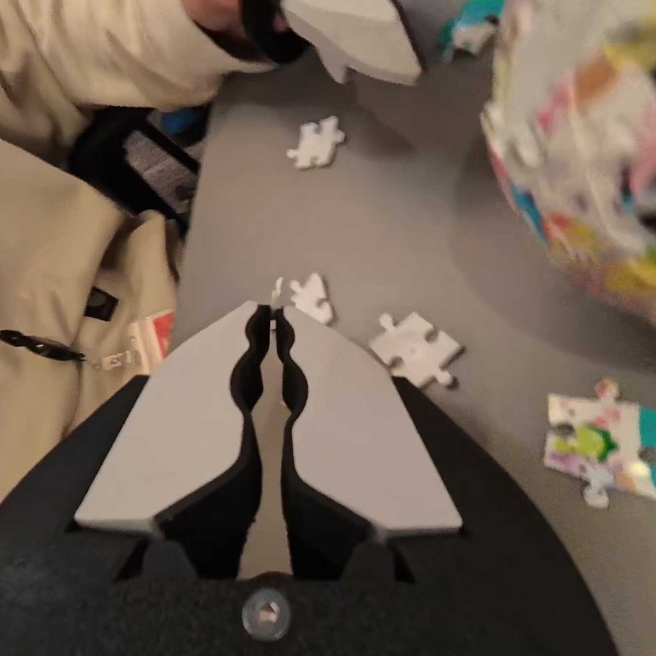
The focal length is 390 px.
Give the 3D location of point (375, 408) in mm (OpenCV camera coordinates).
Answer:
(9, 18, 87)

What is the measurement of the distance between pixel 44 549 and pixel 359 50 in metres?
0.167

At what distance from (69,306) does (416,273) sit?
29.7 centimetres

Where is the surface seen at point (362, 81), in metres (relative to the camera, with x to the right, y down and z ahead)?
(0.017, -0.144, 0.241)

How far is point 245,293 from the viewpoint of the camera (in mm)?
238

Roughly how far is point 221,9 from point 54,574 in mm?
275

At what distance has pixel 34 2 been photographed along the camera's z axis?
315 mm

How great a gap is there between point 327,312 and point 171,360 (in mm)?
114

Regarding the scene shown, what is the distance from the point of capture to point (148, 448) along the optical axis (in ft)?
0.230

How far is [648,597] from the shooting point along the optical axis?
0.396 feet

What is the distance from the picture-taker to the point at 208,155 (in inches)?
12.10

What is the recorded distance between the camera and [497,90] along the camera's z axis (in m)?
0.090

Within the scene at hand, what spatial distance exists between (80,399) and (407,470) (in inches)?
12.60

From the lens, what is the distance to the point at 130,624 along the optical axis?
0.143ft

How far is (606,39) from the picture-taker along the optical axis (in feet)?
0.202

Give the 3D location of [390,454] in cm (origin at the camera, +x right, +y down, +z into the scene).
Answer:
(1.1, 2.4, 7.7)

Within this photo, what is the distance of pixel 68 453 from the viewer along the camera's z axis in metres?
0.067
